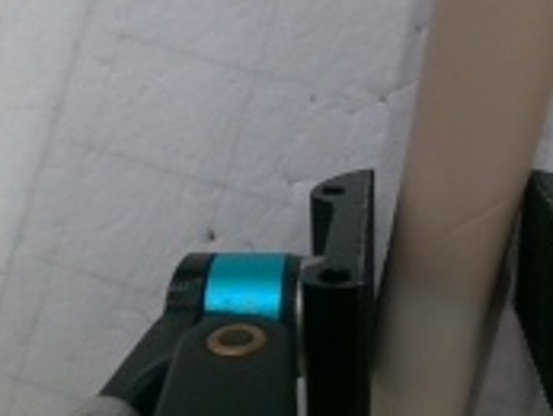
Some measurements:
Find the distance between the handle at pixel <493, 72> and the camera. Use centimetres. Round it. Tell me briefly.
About 9 centimetres.
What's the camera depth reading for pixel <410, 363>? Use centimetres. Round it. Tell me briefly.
Approximately 9 centimetres.
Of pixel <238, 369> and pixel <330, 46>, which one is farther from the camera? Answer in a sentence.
The farther one is pixel <330, 46>.
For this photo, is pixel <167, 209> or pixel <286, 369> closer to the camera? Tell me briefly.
Pixel <286, 369>, it seems.
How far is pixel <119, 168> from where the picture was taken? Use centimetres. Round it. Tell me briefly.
Somewhere near 12 centimetres.
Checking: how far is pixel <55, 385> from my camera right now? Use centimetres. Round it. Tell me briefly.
Depth: 12 centimetres.
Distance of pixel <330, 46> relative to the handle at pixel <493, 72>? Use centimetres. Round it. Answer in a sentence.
They're about 3 centimetres apart.
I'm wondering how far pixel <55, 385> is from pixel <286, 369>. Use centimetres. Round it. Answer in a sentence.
That's roughly 7 centimetres.
